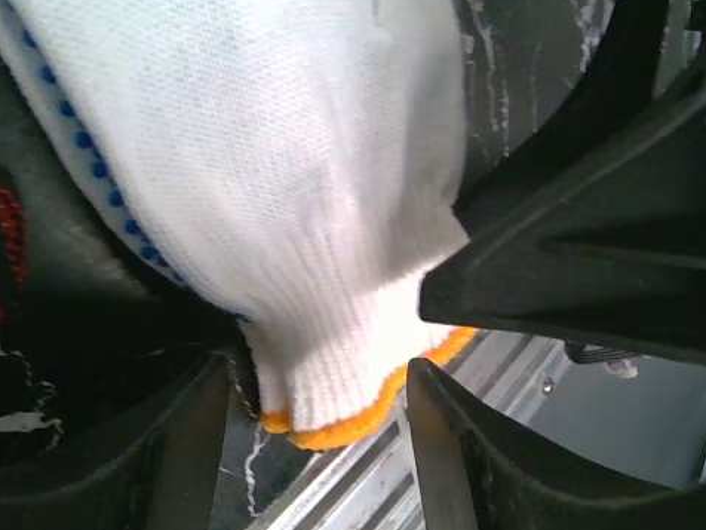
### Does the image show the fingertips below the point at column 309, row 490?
No.

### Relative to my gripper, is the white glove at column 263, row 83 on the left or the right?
Left.

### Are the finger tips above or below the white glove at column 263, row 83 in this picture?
Below.

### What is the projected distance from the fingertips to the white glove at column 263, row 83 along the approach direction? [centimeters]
About 4.2 cm.

